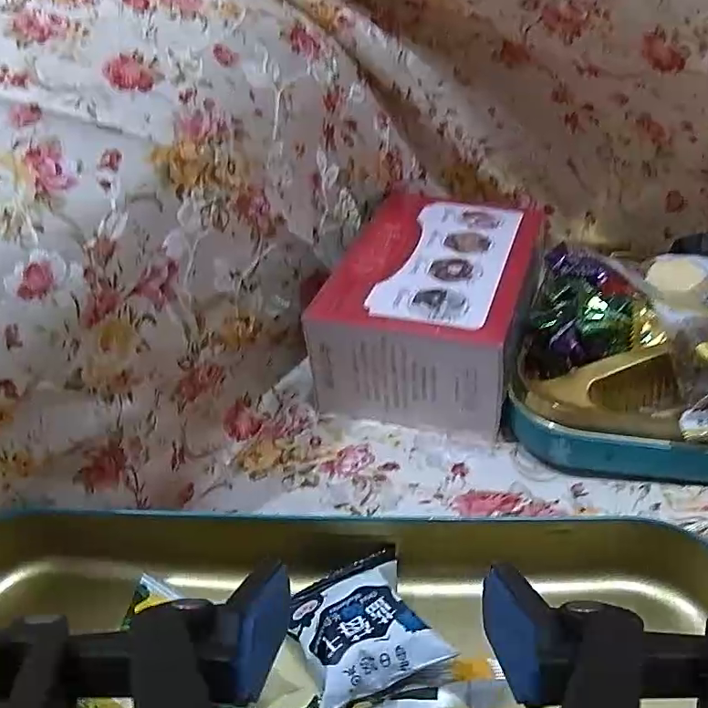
**Question:** How wide is the red box, for grasping purposes in centimetres?
**Answer:** 10.0 cm

**Question:** I want to know how far the white packet at pixel (361, 640) is from the camera. Give it in centimetres.
**Answer:** 21.2 cm

**Question:** Looking at this photo, what's the depth of the red box in centimetres?
**Answer:** 31.0 cm

